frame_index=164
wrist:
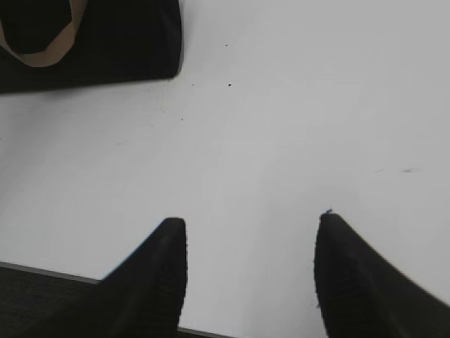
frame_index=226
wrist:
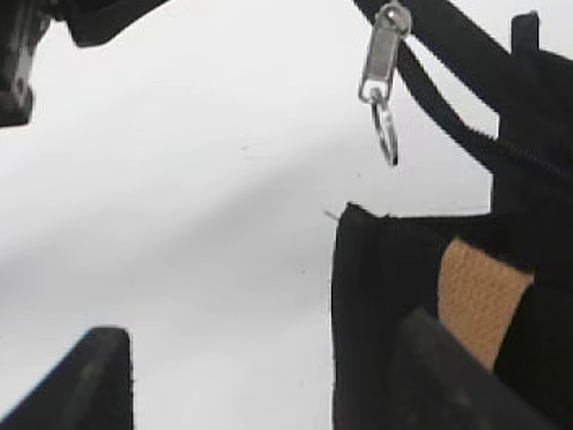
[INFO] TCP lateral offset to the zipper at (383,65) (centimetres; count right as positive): 4.0
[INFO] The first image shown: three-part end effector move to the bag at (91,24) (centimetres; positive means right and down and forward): [-14.9, -3.5, 31.6]
